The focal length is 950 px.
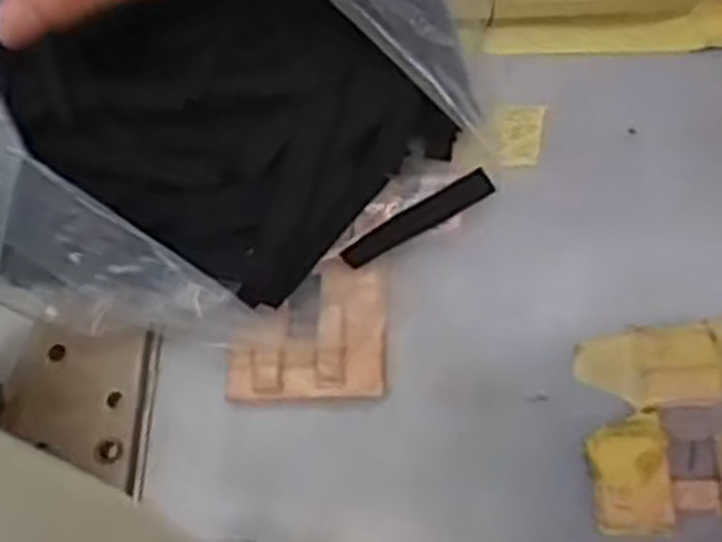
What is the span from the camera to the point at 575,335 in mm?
287

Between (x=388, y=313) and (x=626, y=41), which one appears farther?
(x=626, y=41)

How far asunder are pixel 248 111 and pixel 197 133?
0.71 inches

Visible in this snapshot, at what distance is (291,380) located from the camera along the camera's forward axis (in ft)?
0.932

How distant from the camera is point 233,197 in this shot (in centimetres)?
30.7

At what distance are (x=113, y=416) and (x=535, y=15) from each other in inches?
7.81

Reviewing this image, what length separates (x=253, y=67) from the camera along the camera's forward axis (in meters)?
0.310

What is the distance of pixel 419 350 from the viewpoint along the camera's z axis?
286 millimetres

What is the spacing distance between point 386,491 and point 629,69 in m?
0.168

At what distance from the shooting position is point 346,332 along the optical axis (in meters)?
0.287

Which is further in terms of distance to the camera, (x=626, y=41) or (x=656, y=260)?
(x=626, y=41)

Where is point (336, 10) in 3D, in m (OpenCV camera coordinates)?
(-0.008, -0.086, 0.309)

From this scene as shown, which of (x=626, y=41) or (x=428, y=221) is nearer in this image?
(x=428, y=221)

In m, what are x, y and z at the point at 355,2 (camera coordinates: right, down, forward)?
(-0.002, -0.088, 0.307)

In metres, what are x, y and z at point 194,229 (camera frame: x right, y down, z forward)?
(-0.052, -0.013, 0.298)

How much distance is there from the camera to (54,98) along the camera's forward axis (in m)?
0.306

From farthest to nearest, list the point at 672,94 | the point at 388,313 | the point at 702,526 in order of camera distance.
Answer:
the point at 672,94
the point at 388,313
the point at 702,526

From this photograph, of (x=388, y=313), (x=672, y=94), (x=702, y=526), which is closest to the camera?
(x=702, y=526)

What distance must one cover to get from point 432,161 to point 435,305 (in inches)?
1.95

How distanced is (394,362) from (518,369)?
37mm

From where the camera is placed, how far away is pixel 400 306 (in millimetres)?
290

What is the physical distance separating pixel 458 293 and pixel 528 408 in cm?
4.1

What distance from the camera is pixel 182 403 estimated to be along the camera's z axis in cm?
28.6
